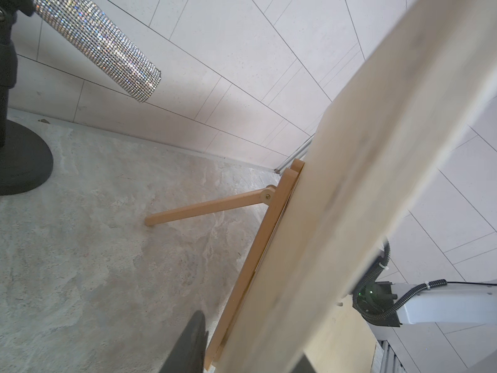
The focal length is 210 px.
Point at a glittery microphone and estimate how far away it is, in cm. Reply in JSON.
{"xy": [75, 17], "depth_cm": 17.3}
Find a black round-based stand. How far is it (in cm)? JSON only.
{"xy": [11, 169], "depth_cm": 26.0}
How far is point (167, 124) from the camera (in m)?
0.49
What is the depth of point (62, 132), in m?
0.35
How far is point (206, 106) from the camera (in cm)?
49.4
